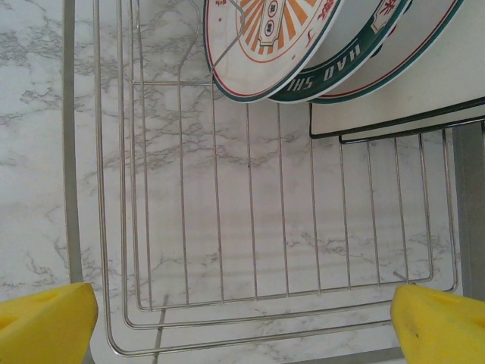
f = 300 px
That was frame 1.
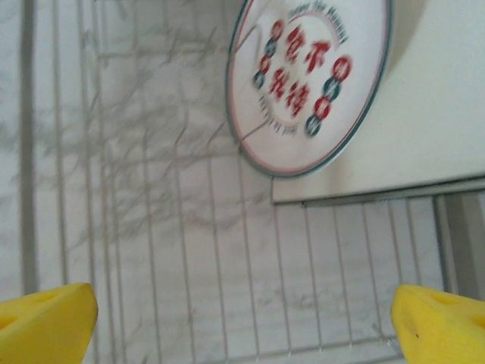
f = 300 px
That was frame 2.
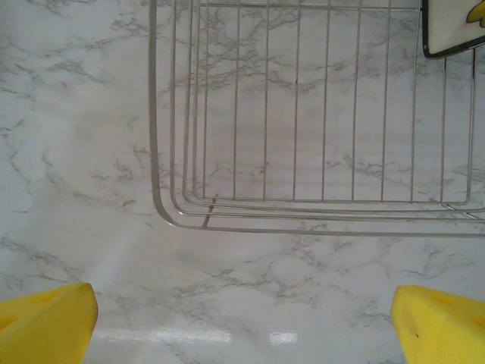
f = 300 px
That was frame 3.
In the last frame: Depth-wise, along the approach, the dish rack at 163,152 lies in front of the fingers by 24.0 centimeters.
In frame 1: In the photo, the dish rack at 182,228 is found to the left of the gripper.
